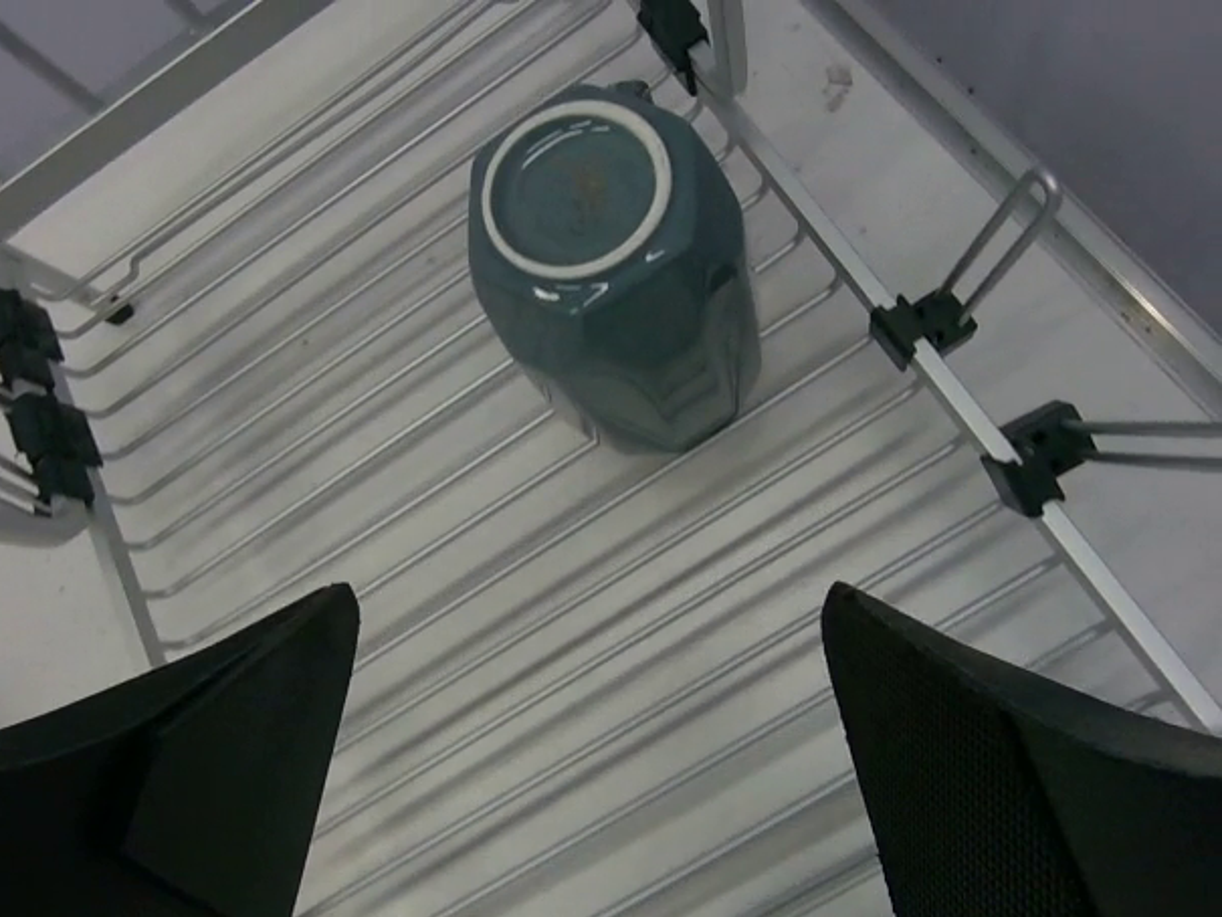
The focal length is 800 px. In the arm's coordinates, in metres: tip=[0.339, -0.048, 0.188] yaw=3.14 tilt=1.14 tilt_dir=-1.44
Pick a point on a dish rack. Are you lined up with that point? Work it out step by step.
Dish rack: pixel (590, 772)
Spot straight below the gripper: (714, 647)
Error right in the image ≈ -0.051 m
Error up in the image ≈ -0.048 m
Image right, in the arm's axes = (cos(yaw), sin(yaw)) = (cos(3.14), sin(3.14)) = (-1.000, 0.002)
Image up, in the arm's axes = (-sin(yaw), cos(yaw)) = (-0.002, -1.000)
Move = error right · image right + error up · image up = -0.051 · (-1.000, 0.002) + (-0.048) · (-0.002, -1.000) = (0.051, 0.048) m
Target = tip + move = (0.339, -0.048) + (0.051, 0.048) = (0.390, 0.000) m
Distance to move = √(0.051² + 0.048²) = 0.070 m
Lined up (within 0.02 m)? 0.070 ≥ 0.02, so no
